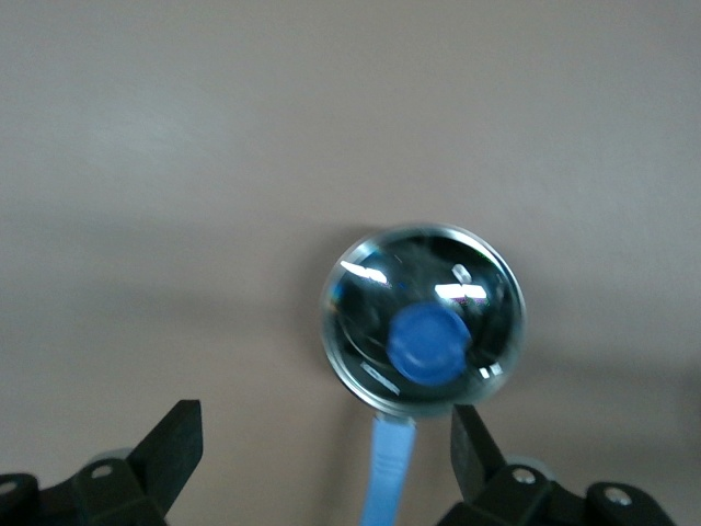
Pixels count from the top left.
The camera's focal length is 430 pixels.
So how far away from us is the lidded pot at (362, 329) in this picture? 38.0 centimetres.
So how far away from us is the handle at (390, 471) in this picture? 38.1 centimetres.
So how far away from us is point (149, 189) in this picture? 44.1 centimetres.
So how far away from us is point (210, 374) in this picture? 46.4 centimetres.
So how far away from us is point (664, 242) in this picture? 43.4 centimetres.
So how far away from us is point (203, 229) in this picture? 44.5 centimetres.
